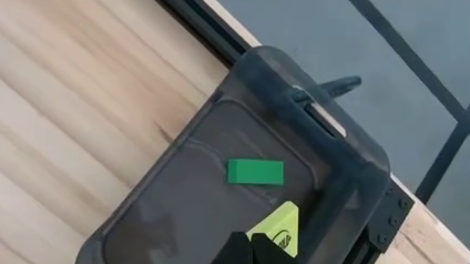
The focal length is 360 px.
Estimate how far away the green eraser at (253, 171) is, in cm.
32.1
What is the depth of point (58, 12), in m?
0.281
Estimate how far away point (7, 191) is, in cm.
26.1
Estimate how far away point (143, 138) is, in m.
0.293
